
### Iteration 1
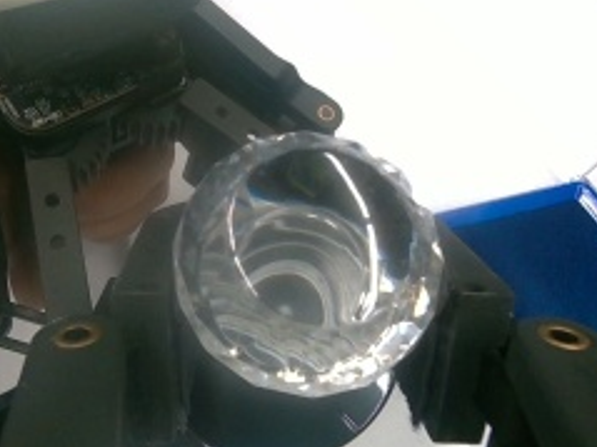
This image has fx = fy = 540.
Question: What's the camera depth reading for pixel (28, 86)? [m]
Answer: about 0.122 meters


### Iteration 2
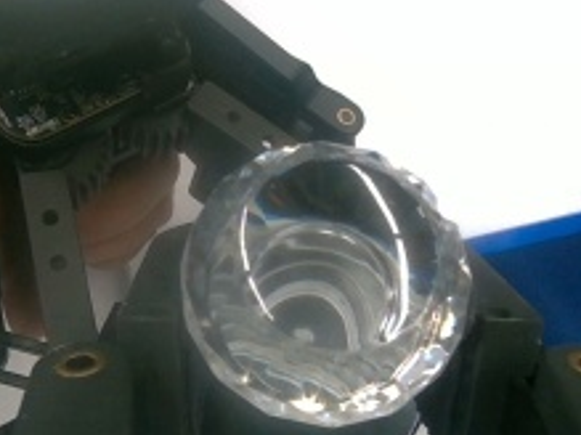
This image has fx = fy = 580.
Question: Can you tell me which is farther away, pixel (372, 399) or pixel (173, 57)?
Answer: pixel (173, 57)

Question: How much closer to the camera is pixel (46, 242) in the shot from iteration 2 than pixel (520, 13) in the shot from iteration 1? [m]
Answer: 0.269 meters

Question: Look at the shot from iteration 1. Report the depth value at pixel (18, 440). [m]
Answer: about 0.053 meters

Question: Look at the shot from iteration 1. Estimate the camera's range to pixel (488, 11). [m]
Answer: about 0.386 meters

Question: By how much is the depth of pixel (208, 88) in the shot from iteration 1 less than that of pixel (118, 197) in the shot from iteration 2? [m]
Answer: 0.026 meters

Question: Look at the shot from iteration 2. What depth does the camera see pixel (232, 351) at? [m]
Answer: about 0.079 meters

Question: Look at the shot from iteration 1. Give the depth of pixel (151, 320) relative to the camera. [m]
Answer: about 0.075 meters

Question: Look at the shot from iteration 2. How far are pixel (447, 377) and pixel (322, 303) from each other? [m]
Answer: about 0.022 meters

